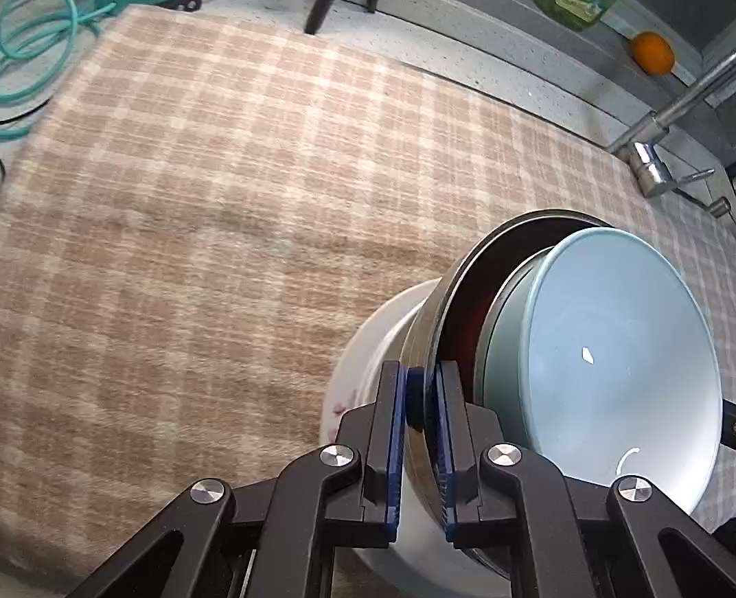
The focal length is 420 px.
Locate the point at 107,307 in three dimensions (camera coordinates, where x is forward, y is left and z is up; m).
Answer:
(0.208, 0.149, -0.008)

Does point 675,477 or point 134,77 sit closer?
point 675,477

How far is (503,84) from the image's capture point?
45.0cm

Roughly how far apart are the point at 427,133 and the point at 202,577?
33.6 centimetres

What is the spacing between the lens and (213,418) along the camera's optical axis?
210mm

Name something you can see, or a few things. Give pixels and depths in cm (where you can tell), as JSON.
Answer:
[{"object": "pale blue bowl", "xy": [607, 358], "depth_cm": 12.4}, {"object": "steel bowl", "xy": [439, 316], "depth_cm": 11.7}, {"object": "faucet", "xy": [702, 85], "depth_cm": 30.0}, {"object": "cloth", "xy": [188, 220], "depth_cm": 23.8}, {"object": "white dish", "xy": [373, 358]}]

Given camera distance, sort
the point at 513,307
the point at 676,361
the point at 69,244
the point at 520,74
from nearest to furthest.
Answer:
the point at 513,307, the point at 676,361, the point at 69,244, the point at 520,74

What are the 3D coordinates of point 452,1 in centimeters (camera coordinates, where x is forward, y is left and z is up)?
(40.5, -9.2, 35.5)

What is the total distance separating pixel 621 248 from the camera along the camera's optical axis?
12.3 centimetres

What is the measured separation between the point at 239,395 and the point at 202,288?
0.063 m

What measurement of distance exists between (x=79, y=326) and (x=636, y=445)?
270 millimetres

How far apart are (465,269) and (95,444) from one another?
20.7 cm

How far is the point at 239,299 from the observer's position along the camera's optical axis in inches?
9.29

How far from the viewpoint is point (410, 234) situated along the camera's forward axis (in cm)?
28.3

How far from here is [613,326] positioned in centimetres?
12.5

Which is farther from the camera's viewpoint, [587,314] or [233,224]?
[233,224]

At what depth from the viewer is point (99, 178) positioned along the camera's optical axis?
225 mm

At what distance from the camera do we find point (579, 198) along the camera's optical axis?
364 mm
